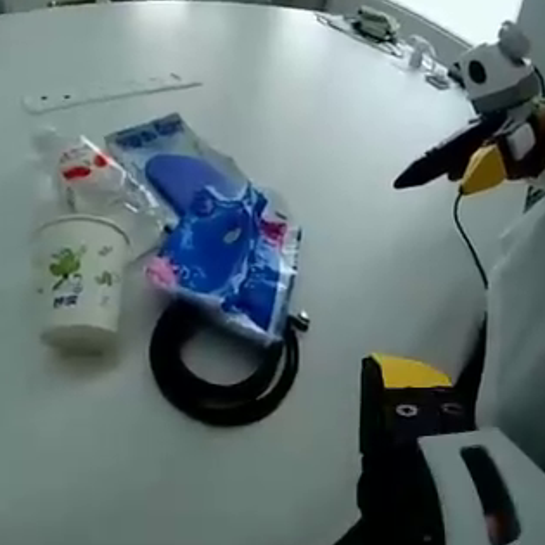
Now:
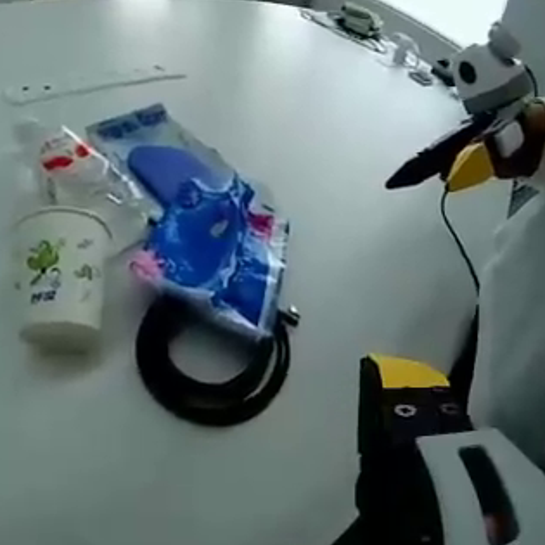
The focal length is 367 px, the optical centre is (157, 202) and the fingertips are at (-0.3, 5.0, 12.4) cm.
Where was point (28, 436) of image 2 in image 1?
[45, 434]
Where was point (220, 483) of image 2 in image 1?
[228, 482]
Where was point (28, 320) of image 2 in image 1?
[50, 324]
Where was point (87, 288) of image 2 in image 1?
[106, 293]
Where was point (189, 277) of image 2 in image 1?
[202, 284]
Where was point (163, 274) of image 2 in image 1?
[177, 280]
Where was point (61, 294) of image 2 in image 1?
[82, 299]
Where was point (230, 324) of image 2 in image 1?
[239, 329]
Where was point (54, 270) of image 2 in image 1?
[76, 276]
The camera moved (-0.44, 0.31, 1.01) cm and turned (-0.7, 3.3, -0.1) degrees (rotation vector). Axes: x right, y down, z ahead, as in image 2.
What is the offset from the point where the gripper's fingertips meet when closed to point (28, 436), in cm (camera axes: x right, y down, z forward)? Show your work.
In image 1: (45, 434)
Lens distortion: too large to triangulate
Depth ≈ 18.2 cm
Right of the camera ≈ -8.0 cm
Down from the camera ≈ 14.4 cm
Offset = (right, down, depth) - fingertips = (-8.0, 14.4, 18.2) - (-0.3, 5.0, 12.4) = (-7.7, 9.4, 5.8) cm
Would the fingertips close on that exact spot? no
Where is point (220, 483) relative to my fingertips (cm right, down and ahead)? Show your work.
In image 1: (228, 482)
Lens distortion: too large to triangulate
Depth ≈ 17.5 cm
Right of the camera ≈ 3.9 cm
Down from the camera ≈ 17.4 cm
Offset = (right, down, depth) - fingertips = (3.9, 17.4, 17.5) - (-0.3, 5.0, 12.4) = (4.2, 12.4, 5.1) cm
Would the fingertips close on that exact spot? no
